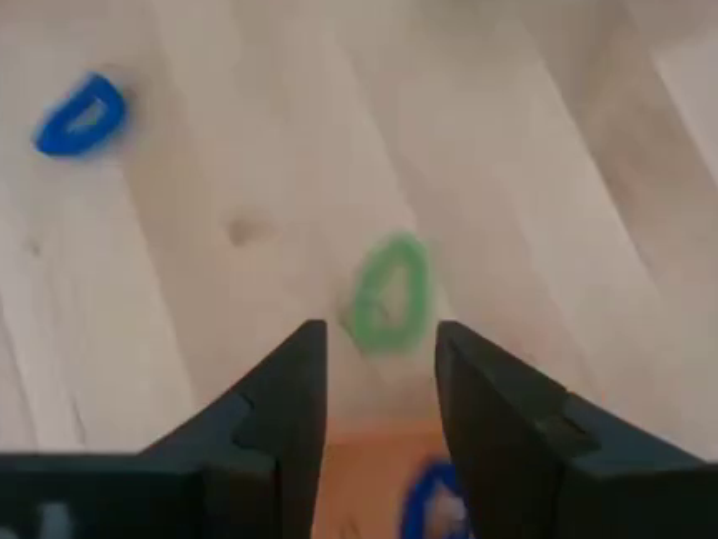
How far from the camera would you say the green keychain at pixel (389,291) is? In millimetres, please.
278 mm

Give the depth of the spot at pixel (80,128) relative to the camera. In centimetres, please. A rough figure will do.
30 cm

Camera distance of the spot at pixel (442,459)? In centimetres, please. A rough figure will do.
26 cm

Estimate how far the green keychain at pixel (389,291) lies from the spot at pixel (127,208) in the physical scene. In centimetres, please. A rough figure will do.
15 cm

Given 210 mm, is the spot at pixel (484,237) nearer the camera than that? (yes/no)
No

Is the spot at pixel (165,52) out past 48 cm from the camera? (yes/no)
No

